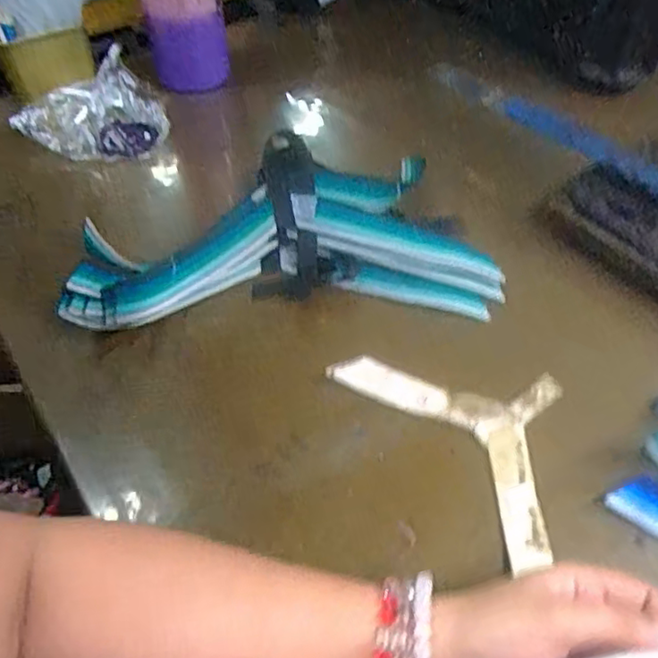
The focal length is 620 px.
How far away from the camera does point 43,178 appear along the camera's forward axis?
0.758m

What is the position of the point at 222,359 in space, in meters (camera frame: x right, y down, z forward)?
(-0.088, 0.026, 0.510)

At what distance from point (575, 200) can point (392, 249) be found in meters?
0.173

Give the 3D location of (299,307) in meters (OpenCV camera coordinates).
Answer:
(-0.025, -0.019, 0.523)

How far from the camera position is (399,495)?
15.95 inches

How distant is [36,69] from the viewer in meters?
0.793

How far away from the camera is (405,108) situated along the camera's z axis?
815 millimetres

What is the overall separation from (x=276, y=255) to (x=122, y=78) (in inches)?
11.42

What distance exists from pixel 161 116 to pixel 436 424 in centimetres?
48.8

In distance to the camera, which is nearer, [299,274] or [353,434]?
[353,434]

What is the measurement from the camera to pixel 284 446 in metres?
0.441

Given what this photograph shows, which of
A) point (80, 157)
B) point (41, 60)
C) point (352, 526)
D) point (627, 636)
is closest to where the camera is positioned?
point (627, 636)

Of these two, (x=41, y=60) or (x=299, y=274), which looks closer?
(x=299, y=274)

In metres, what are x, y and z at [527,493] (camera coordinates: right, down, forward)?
(0.130, 0.108, 0.404)

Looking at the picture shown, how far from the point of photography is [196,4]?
75.3 centimetres

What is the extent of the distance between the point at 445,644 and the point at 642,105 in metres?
0.853

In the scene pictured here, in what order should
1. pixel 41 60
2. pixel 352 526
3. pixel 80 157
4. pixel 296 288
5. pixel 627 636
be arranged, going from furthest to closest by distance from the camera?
pixel 41 60 > pixel 80 157 > pixel 296 288 > pixel 352 526 > pixel 627 636

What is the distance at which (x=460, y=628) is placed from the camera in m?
0.293

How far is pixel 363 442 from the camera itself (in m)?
0.429

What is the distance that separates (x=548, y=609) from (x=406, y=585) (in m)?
0.067

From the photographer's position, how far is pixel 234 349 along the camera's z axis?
0.513 meters

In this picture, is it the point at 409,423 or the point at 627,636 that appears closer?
the point at 627,636

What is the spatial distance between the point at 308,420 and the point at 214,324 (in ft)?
0.432
